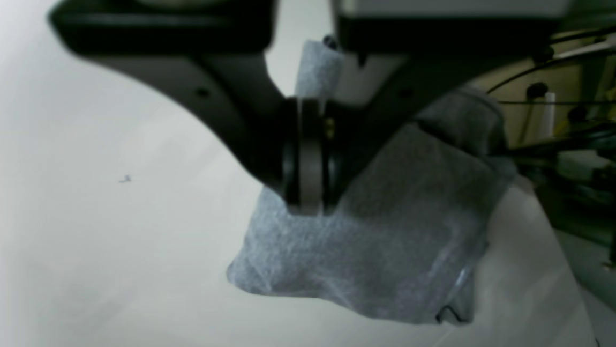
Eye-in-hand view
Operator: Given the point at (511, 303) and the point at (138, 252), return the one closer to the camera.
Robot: The point at (138, 252) is nearer the lens.
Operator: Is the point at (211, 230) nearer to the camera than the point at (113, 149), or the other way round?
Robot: The point at (113, 149) is nearer the lens.
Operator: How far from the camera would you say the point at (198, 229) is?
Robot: The point at (198, 229) sits about 208 millimeters away.
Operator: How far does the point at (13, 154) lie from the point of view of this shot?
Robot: Around 161 millimeters.
